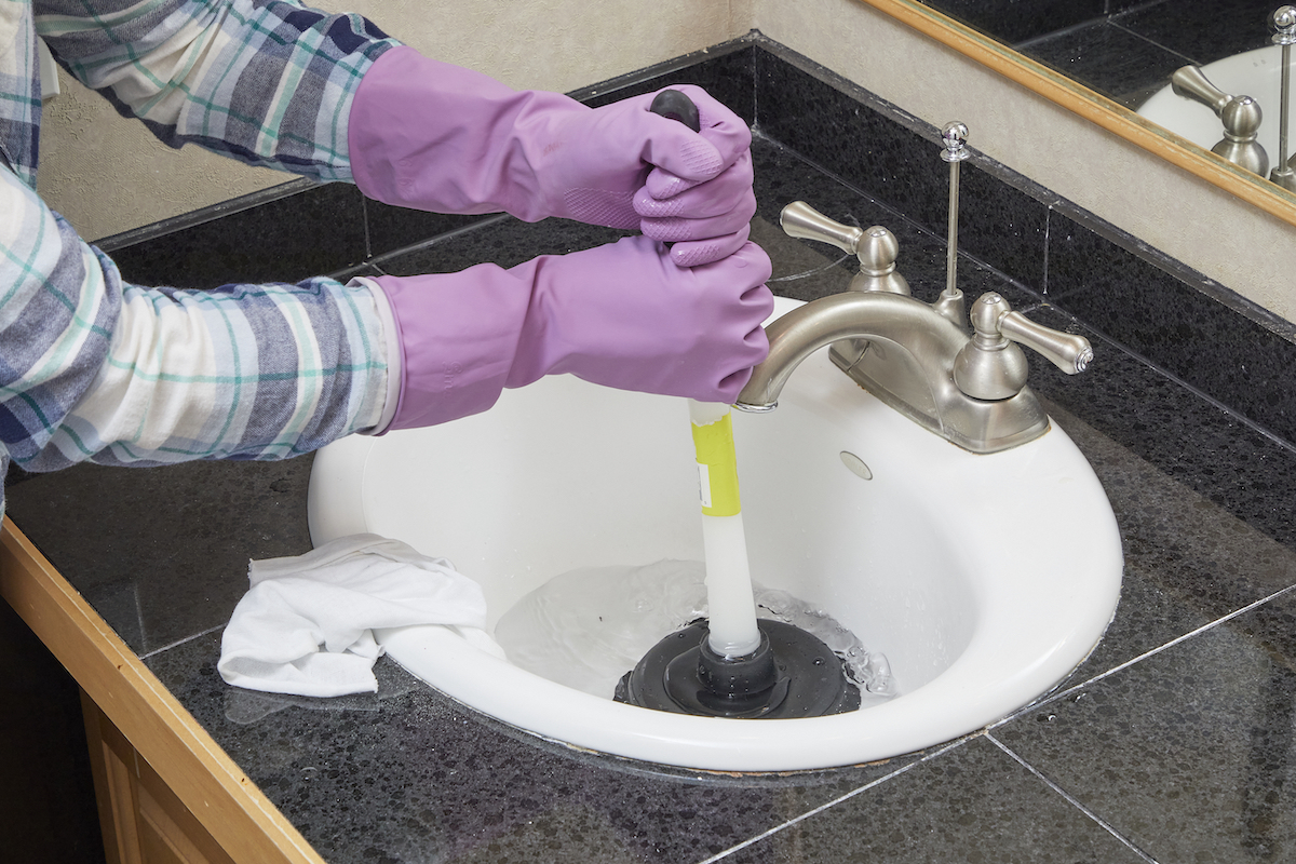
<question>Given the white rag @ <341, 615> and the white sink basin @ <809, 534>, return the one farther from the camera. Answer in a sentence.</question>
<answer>For the white rag @ <341, 615> versus the white sink basin @ <809, 534>, the deeper object is the white sink basin.</answer>
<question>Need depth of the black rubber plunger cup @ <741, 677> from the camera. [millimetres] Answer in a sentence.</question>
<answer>Looking through the camera, the black rubber plunger cup @ <741, 677> is about 1363 mm away.</answer>
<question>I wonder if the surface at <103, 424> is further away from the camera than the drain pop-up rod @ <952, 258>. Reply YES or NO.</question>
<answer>NO</answer>
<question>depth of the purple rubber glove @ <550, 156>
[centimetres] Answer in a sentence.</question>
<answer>In this image, the depth of the purple rubber glove @ <550, 156> is roughly 119.5 cm.</answer>
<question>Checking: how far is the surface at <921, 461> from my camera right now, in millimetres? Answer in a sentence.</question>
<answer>From the lens, the surface at <921, 461> is about 1354 mm away.</answer>
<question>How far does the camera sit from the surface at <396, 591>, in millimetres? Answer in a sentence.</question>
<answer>In this image, the depth of the surface at <396, 591> is roughly 1236 mm.</answer>
